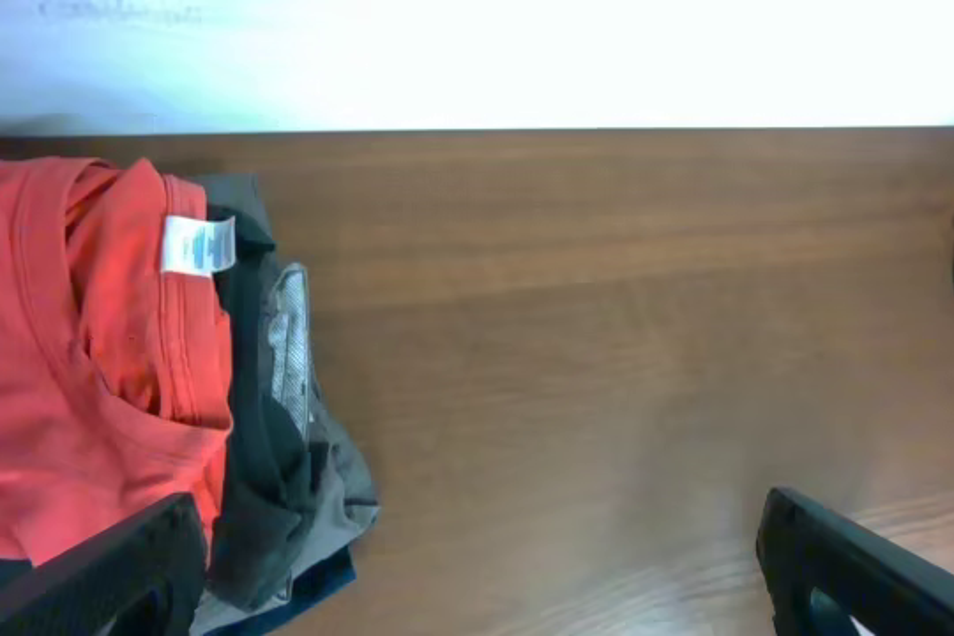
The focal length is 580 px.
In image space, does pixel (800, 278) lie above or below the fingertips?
Pixel (800, 278) appears above the fingertips in the photo.

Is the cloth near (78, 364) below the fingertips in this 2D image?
No.

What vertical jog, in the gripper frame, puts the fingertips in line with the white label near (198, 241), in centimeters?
The gripper should go 2.2 cm down.

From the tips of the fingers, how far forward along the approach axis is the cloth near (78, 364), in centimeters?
16.5 cm.

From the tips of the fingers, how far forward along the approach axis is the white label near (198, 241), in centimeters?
21.3 cm.

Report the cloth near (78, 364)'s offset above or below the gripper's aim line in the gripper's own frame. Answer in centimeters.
The gripper should go 6.8 cm down.

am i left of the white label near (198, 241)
no

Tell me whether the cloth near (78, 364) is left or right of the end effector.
That's left.

